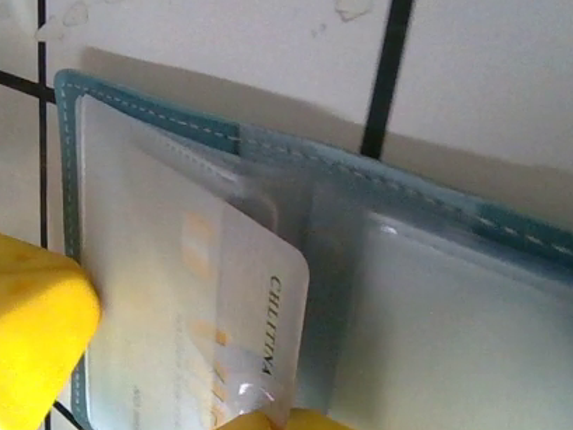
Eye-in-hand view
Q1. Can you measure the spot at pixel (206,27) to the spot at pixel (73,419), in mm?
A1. 130 mm

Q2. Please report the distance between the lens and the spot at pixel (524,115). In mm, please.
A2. 74 mm

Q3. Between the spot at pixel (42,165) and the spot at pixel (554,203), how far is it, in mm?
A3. 131 mm

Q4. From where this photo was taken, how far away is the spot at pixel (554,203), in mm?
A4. 73 mm

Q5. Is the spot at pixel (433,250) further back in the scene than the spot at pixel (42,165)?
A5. no

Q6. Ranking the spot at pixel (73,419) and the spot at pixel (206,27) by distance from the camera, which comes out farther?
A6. the spot at pixel (73,419)

